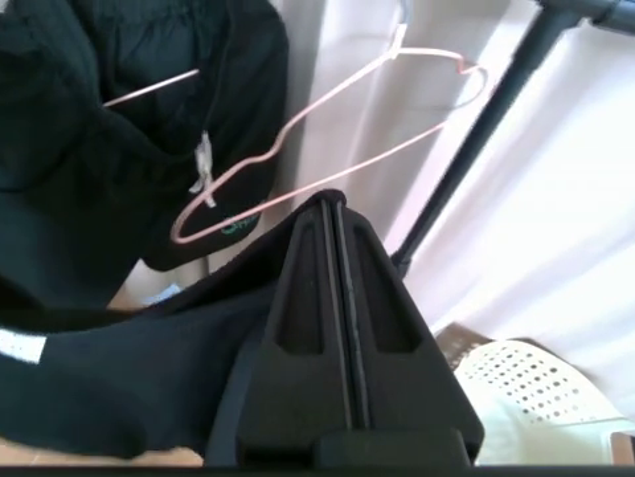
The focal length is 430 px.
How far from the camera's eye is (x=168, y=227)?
2.170 ft

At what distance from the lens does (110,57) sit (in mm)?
439

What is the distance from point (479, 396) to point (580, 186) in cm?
88.8

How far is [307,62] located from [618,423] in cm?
109.0

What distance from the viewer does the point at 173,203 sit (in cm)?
61.7

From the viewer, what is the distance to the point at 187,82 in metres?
0.505

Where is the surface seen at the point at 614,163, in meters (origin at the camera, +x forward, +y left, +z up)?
(0.617, -0.417, 0.105)

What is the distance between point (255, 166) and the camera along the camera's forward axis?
2.305 ft

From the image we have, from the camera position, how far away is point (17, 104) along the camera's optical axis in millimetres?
380

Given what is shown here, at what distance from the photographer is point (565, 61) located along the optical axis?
22.63 inches

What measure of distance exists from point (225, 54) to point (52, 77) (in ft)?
0.575

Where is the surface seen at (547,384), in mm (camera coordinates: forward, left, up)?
(1202, -633, -403)

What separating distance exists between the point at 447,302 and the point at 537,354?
343 mm

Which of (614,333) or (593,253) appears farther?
(614,333)

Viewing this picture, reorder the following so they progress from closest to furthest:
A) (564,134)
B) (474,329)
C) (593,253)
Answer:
(564,134) → (593,253) → (474,329)

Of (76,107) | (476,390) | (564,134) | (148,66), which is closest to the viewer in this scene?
(76,107)

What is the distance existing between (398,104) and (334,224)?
1.974 ft

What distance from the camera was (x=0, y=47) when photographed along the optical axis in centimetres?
35.5

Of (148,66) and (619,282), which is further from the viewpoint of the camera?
(619,282)

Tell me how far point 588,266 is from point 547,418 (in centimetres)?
62.8

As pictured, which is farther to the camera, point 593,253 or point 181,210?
point 593,253

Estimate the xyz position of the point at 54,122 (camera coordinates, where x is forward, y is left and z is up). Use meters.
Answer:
(0.402, 0.251, 0.111)

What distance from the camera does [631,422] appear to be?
50.73 inches
